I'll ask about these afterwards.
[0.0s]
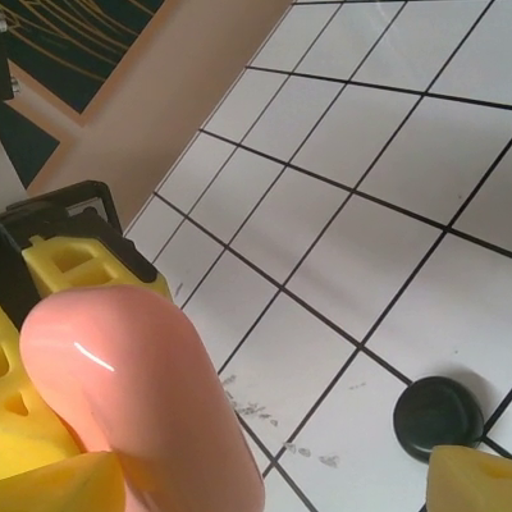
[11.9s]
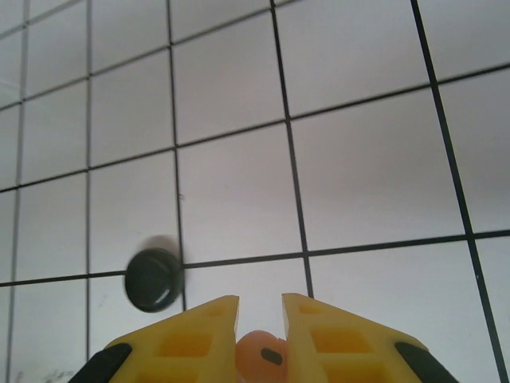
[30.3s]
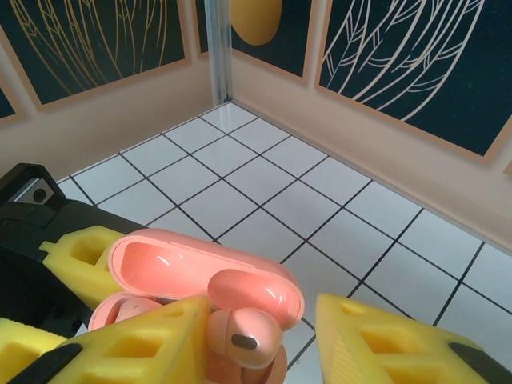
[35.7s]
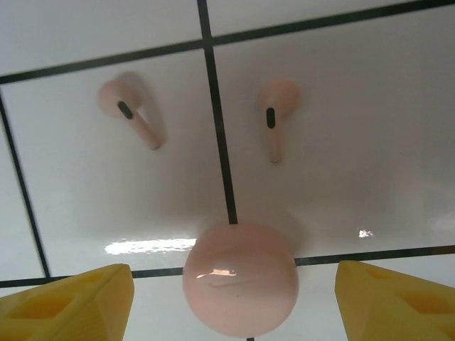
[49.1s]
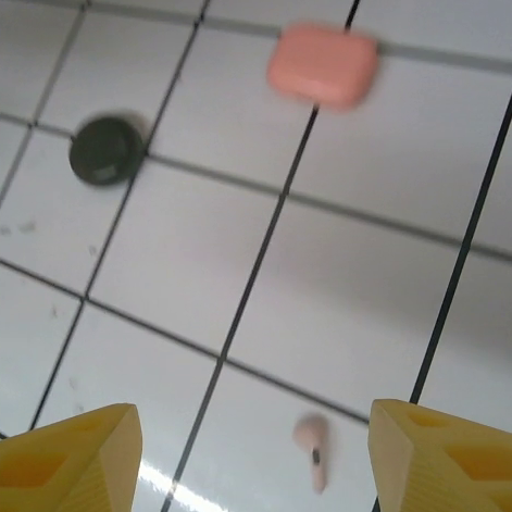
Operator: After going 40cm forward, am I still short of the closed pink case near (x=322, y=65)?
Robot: Nope
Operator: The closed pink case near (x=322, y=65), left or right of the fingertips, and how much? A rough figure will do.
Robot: 4cm right
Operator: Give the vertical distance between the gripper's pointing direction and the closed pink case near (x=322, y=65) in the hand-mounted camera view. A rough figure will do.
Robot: 7cm up
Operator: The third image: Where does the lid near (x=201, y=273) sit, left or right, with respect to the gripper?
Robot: Left
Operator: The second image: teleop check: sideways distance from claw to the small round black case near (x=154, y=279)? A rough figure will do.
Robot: 8cm left
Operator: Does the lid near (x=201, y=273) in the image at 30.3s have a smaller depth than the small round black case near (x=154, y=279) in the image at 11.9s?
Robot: Yep
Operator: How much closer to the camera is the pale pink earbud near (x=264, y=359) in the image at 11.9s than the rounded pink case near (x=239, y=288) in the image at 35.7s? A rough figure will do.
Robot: 3cm
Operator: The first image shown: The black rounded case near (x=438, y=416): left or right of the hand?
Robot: Right
